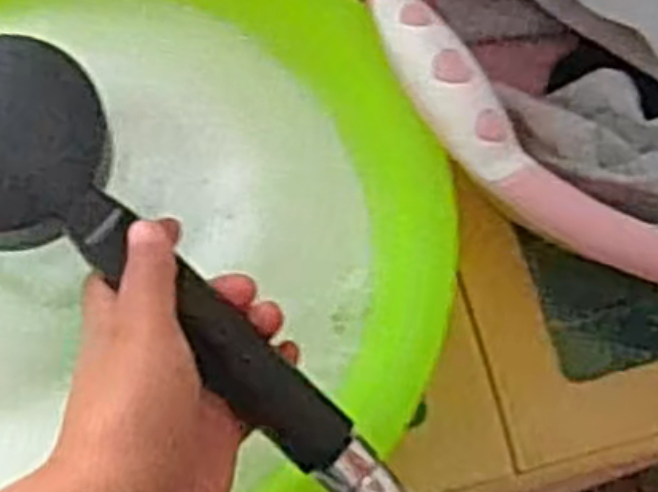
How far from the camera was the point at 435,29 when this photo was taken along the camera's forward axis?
0.537m

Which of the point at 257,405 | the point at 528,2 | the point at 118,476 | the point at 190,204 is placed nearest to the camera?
the point at 118,476

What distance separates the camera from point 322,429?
445 millimetres

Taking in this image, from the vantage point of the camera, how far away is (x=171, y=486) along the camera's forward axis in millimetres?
377

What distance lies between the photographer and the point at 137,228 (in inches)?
17.01

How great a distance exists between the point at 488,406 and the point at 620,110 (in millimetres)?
179

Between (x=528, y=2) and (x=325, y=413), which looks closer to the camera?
(x=325, y=413)

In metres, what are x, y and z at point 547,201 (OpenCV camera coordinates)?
(0.102, -0.021, 0.527)

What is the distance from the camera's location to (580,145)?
0.581 metres

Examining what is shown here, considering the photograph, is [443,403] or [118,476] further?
[443,403]

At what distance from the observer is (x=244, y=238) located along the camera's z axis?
23.24 inches

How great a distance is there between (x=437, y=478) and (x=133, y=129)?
25.9 centimetres

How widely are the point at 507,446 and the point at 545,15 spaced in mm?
258

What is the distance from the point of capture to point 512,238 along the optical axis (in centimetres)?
64.4

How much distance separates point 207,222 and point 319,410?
174 millimetres

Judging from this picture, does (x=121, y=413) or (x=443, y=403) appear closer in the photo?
(x=121, y=413)

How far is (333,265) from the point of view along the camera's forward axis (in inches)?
23.17

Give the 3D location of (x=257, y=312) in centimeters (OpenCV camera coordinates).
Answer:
(-3.0, 2.7, 44.9)

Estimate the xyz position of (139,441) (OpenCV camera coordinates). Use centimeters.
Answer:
(-6.5, 6.7, 37.1)

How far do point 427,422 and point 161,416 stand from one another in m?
0.275

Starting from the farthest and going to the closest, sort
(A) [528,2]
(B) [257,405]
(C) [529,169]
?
(A) [528,2]
(C) [529,169]
(B) [257,405]

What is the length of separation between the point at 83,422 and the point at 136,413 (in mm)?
19

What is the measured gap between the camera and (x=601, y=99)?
23.56 inches
